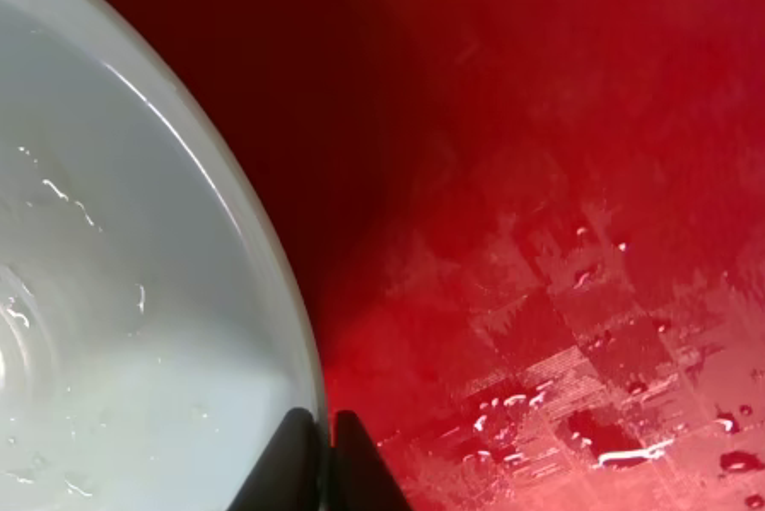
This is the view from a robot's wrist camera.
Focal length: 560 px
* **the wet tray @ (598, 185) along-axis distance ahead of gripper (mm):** 14
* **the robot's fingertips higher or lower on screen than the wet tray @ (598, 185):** lower
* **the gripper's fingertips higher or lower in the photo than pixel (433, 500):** higher
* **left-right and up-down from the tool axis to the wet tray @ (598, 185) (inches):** 1.8 to the right, then 1.6 up
